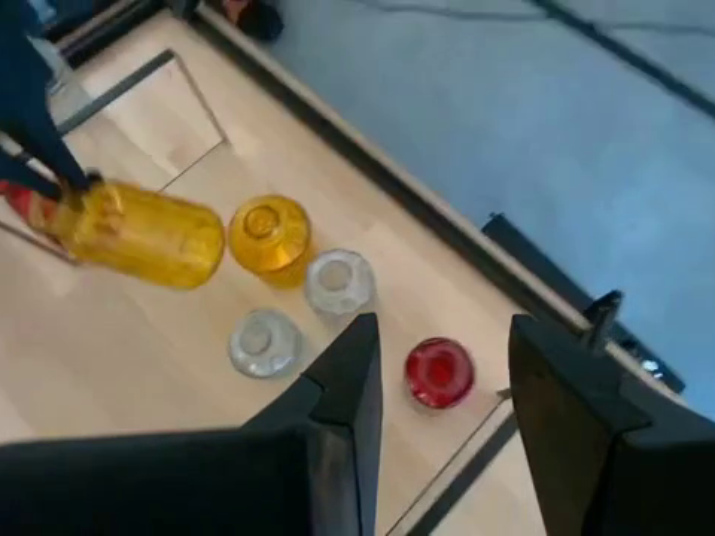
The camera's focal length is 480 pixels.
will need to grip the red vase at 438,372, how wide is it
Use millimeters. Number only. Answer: 48
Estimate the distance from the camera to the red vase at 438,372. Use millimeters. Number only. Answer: 337
